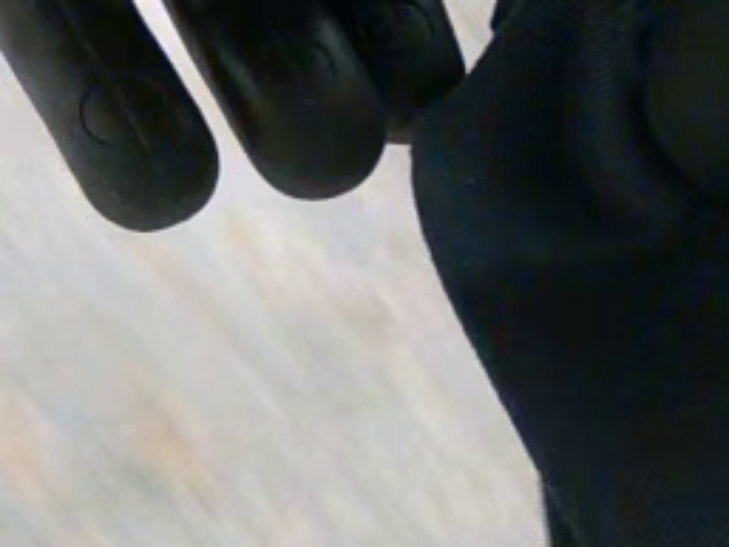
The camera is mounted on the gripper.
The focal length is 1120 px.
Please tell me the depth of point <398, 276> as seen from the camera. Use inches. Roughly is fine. Approx. 21 inches.
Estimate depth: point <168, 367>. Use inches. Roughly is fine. Approx. 21 inches.
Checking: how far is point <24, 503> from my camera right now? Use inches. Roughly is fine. Approx. 20 inches.
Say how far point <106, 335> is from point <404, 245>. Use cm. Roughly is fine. Approx. 14 centimetres.
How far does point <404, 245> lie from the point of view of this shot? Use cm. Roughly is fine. Approx. 54 centimetres.
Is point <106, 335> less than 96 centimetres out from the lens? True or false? True.
